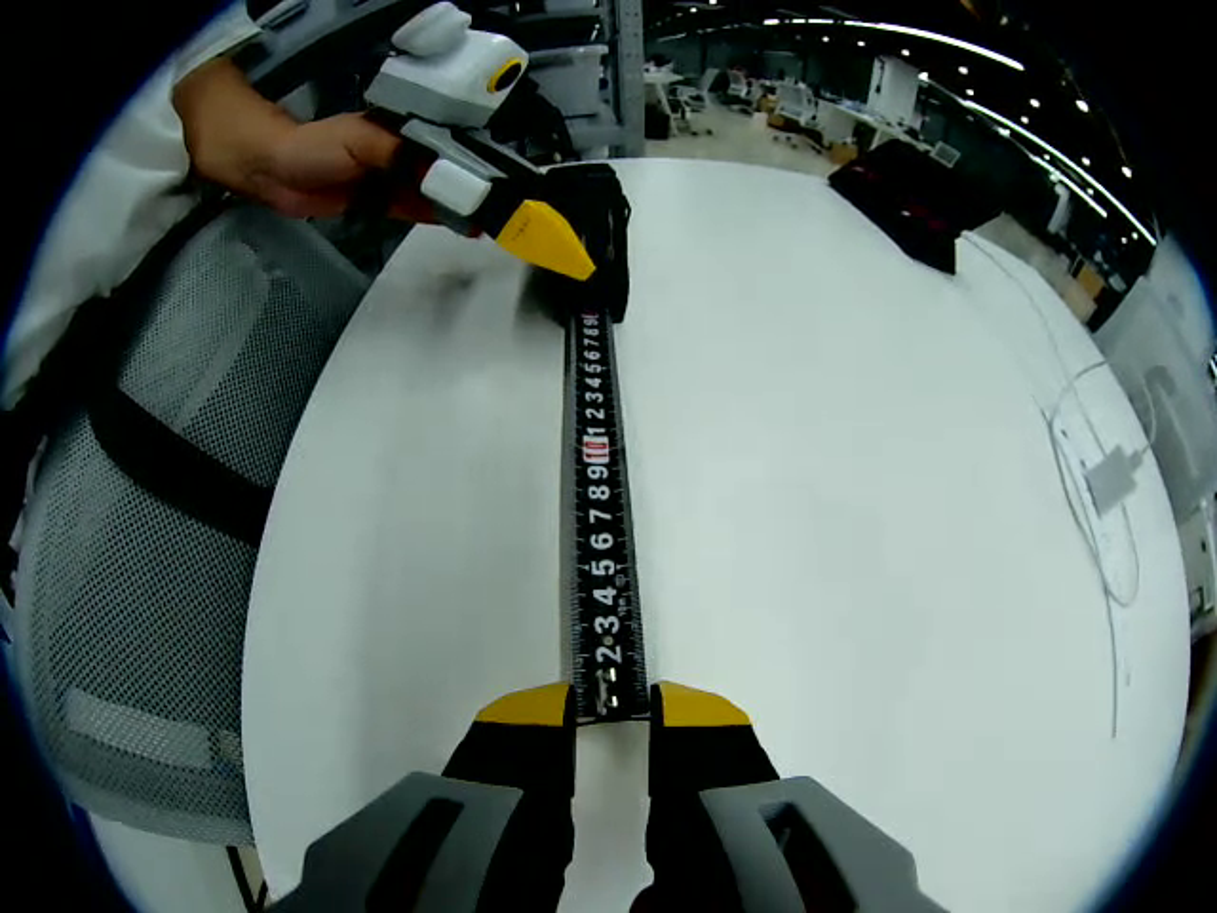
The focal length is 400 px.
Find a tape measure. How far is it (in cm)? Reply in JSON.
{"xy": [605, 613], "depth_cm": 11.9}
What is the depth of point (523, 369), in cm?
19.8
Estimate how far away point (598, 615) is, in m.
0.119
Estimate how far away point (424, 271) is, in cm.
25.8
